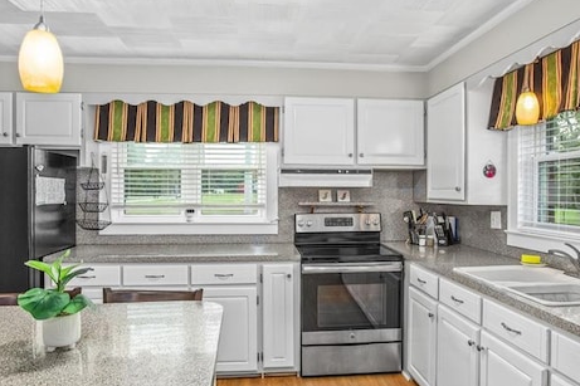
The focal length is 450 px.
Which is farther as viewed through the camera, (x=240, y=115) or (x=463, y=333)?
(x=240, y=115)

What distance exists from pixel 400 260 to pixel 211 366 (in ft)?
7.20

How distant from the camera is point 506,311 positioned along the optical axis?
189 centimetres

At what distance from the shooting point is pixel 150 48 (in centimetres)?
330

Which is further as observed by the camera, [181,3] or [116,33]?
[116,33]

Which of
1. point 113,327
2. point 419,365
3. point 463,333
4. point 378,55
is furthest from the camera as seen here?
point 378,55

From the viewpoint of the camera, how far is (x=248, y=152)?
3.77 metres

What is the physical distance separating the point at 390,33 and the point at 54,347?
263 cm

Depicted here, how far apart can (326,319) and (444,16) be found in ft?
6.95

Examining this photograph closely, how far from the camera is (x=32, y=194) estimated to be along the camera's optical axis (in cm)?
278

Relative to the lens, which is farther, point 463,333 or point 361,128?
point 361,128

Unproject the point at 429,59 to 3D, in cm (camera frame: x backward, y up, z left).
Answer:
(-353, 105, -110)

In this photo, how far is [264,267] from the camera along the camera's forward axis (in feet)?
10.4

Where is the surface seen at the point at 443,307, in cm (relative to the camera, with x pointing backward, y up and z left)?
(-251, -65, -87)

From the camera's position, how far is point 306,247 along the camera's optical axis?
11.9 feet

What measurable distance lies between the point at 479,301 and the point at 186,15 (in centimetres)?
227

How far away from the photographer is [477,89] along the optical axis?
9.60ft

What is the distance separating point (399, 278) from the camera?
3147 millimetres

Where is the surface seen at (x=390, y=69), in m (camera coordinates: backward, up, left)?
(-3.69, 1.01, -0.83)

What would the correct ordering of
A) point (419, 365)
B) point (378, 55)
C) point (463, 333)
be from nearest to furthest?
point (463, 333), point (419, 365), point (378, 55)

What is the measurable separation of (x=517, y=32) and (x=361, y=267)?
5.69 feet

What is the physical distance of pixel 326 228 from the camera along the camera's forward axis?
3.74 meters

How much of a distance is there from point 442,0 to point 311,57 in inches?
47.5
